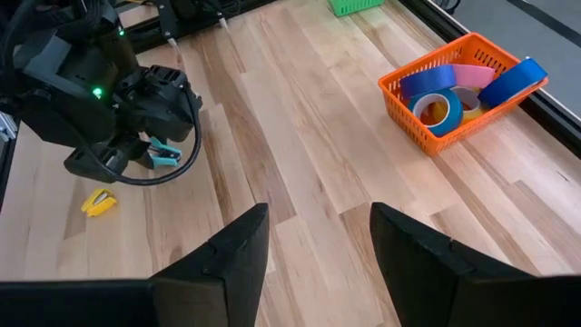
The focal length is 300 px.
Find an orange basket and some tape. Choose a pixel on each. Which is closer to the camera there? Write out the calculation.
Orange basket: pixel (470, 50), depth ≈ 38.8 cm
Tape: pixel (525, 74), depth ≈ 30.1 cm
Depths: 30.1 < 38.8
Answer: tape
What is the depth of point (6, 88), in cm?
20.1
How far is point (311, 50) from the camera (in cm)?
50.1
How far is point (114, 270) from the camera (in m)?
0.35
